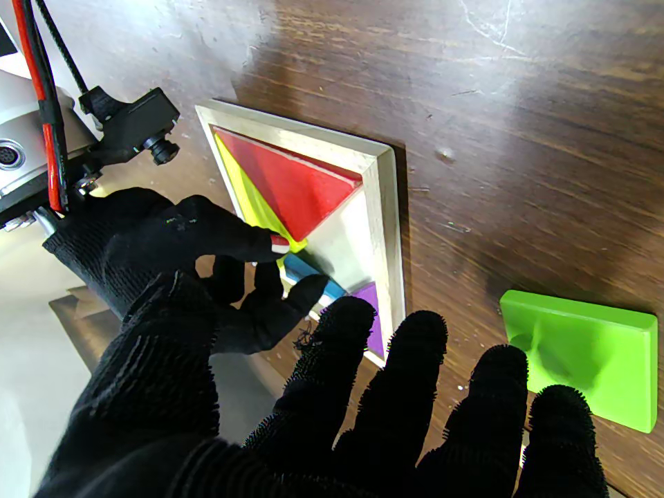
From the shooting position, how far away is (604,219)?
0.107 m

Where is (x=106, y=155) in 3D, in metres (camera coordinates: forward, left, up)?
(0.209, 0.120, 0.050)

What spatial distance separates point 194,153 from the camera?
337 millimetres

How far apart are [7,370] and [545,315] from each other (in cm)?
89.9

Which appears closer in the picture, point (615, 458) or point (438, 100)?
point (438, 100)

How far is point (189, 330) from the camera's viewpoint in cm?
8.0

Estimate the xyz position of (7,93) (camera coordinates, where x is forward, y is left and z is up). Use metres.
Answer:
(0.174, 0.143, 0.068)

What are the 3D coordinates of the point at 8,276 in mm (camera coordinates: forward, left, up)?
(904, 752, -65)

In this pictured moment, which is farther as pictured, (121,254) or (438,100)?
(121,254)

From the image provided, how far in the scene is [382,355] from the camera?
254mm

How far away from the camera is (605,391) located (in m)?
0.130

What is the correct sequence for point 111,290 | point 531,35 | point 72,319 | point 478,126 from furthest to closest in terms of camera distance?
point 72,319 > point 111,290 > point 478,126 > point 531,35

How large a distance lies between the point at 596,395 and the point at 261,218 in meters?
0.223

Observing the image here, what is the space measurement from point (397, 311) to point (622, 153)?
0.448 ft

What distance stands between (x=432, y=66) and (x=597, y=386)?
0.127 m

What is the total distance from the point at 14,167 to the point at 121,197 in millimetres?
50

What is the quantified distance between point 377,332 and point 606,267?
0.489ft

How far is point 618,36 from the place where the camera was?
84 mm

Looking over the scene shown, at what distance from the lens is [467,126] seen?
0.411ft

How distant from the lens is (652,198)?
0.095 m

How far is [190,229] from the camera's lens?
20.9 cm

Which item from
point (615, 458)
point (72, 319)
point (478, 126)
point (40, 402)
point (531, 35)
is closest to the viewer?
point (531, 35)

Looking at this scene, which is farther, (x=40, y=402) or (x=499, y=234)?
(x=40, y=402)
